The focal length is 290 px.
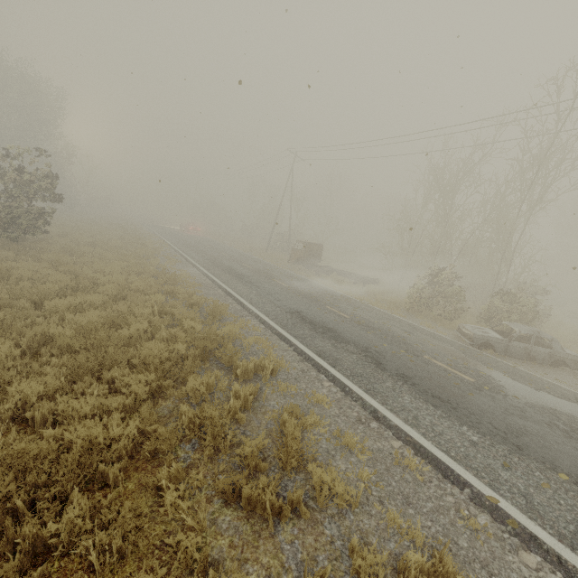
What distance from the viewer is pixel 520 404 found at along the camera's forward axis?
6.98 m

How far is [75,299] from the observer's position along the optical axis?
8.29 meters

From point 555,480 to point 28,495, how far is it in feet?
24.5

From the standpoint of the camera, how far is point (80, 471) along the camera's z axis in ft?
11.8

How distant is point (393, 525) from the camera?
364 centimetres

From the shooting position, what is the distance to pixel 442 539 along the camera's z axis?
11.6ft

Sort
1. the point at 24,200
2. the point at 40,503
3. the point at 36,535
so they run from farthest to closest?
the point at 24,200 > the point at 40,503 > the point at 36,535

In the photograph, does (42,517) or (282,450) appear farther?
(282,450)

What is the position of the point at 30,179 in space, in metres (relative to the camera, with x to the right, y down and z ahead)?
(-12.21, -5.18, 13.63)

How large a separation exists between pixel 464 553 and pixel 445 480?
112 cm

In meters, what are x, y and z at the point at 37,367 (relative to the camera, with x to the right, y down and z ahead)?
(-4.60, 1.43, 5.28)

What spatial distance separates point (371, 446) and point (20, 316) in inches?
332

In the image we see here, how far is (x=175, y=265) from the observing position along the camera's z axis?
17531 mm

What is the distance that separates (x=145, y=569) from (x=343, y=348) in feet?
21.6

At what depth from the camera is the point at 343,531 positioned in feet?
11.4

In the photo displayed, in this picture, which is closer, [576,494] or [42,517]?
[42,517]

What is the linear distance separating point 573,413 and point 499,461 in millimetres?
3956

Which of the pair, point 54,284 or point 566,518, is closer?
point 566,518

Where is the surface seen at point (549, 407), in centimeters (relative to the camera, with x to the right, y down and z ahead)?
(640, 292, 710)

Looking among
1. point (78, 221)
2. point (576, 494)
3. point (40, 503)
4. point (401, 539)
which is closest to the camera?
point (40, 503)

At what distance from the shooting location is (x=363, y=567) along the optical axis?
2.82 metres

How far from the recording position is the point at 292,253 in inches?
1001

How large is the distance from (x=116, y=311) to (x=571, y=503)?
10292 millimetres
